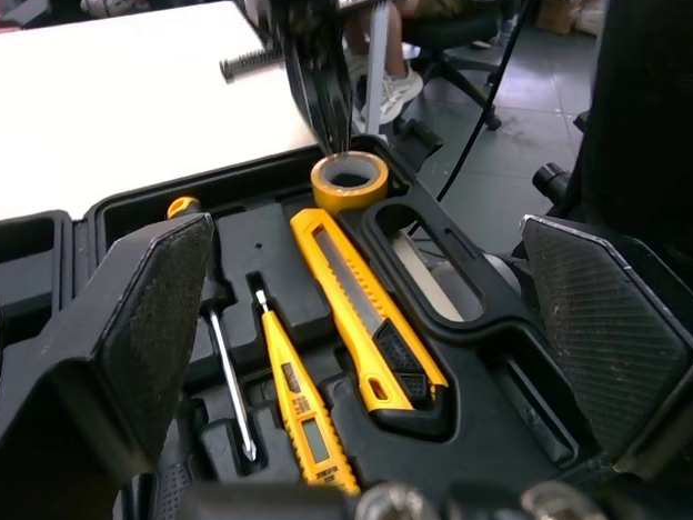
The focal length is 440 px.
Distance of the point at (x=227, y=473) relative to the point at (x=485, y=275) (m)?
approx. 0.150 m
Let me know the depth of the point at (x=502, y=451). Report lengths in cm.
approx. 16.7 cm
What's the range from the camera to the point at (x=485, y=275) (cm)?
approx. 22.4 cm
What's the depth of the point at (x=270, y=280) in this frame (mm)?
approx. 230 mm
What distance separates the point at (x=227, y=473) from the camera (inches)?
approx. 6.5 in
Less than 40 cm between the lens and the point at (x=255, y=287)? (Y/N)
Y
